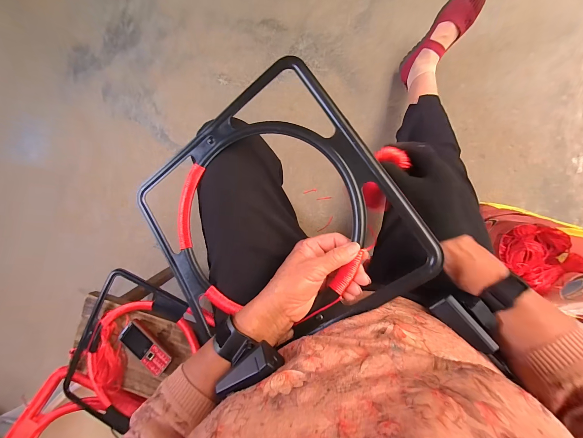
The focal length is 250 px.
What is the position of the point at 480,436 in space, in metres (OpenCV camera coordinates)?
(0.118, 0.136, 0.159)

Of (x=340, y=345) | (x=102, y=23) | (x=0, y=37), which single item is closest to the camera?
(x=340, y=345)

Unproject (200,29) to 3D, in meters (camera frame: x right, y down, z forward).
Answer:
(-0.338, -0.698, 0.937)

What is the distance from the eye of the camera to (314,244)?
322 millimetres

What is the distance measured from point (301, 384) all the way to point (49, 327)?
1.62 metres

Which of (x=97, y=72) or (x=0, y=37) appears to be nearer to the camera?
(x=97, y=72)

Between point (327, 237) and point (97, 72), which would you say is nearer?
point (327, 237)

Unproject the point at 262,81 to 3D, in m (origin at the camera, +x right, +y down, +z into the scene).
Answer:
(-0.040, -0.183, 0.340)

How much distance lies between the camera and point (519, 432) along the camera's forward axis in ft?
0.54

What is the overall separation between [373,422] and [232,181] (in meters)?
0.31

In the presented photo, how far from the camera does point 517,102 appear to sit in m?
0.80

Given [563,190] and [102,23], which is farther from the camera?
[102,23]

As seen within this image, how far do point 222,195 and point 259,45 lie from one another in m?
0.78

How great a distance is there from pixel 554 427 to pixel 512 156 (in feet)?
2.74

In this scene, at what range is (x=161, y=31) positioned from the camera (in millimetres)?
962

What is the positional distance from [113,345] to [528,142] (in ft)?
4.16

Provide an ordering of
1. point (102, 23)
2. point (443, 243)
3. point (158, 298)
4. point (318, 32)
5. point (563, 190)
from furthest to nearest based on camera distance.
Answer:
1. point (102, 23)
2. point (318, 32)
3. point (563, 190)
4. point (158, 298)
5. point (443, 243)

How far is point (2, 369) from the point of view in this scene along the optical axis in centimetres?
117.8

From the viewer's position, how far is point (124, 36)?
99.8cm

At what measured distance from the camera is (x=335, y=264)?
11.28 inches

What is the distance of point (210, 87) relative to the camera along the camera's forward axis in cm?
92.5

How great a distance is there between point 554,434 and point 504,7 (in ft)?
3.58

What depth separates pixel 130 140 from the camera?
3.351 ft
